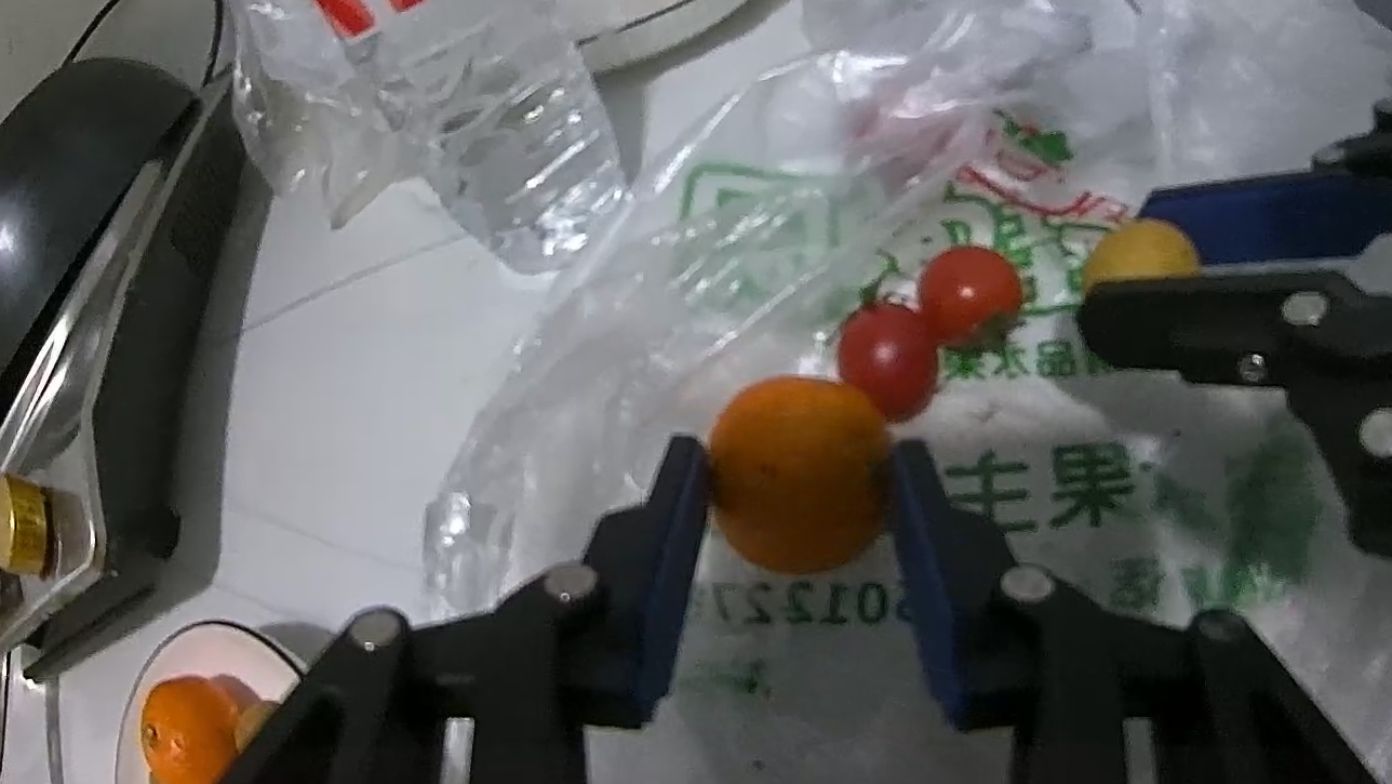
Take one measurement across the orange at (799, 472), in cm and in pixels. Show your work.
Physical size ≈ 3.9 cm
Opposite edges: (799, 376), (799, 574)
Size in the image = 574 − 376 = 198 px
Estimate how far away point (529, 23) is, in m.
0.174
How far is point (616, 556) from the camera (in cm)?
8.5
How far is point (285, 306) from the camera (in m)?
0.260
